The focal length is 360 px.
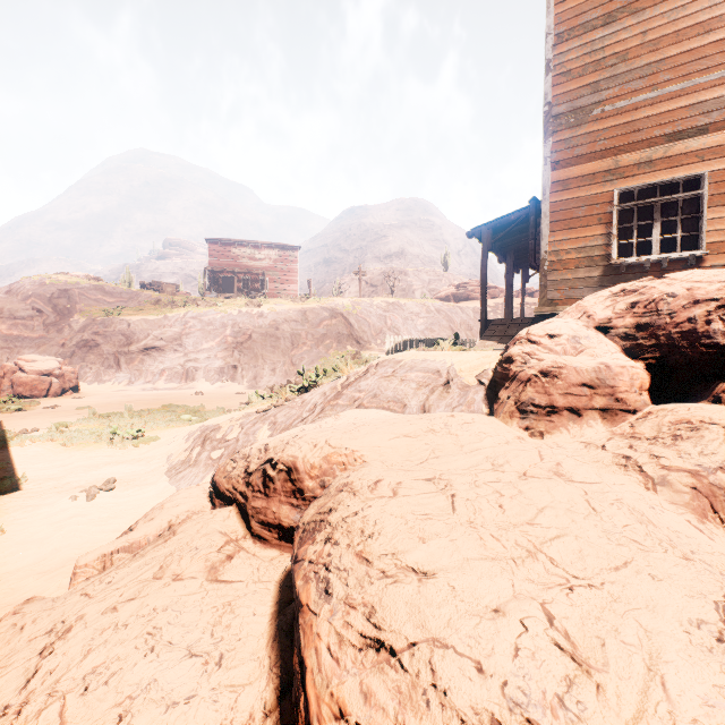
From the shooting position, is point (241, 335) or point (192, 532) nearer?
point (192, 532)

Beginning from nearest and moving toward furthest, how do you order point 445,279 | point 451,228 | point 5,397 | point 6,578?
point 6,578
point 5,397
point 445,279
point 451,228

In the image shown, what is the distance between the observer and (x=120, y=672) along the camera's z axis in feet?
5.42

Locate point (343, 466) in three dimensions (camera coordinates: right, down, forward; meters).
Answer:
(-0.14, 0.80, 2.78)

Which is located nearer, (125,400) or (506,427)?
(506,427)

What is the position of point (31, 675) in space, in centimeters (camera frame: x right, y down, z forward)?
(-158, 150, 173)

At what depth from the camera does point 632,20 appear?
7.14 meters

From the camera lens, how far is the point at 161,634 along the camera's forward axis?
1819 mm

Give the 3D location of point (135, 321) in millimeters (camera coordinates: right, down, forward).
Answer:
(-15576, -2836, 24859)

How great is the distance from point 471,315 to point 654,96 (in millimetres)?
27148

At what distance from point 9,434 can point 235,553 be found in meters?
11.4

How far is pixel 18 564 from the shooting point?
13.5ft

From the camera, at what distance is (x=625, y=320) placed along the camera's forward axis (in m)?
3.86

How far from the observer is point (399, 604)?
1168 millimetres

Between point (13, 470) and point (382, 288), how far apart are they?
166ft

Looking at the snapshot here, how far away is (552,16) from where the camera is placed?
7879mm

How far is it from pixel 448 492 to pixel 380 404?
3.18m

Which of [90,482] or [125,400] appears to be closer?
[90,482]

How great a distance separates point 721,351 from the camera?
292cm

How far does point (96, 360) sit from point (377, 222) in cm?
6489

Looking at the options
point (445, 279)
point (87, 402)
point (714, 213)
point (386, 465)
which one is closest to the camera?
point (386, 465)

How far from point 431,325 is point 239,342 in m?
14.4

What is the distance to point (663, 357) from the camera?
334 centimetres
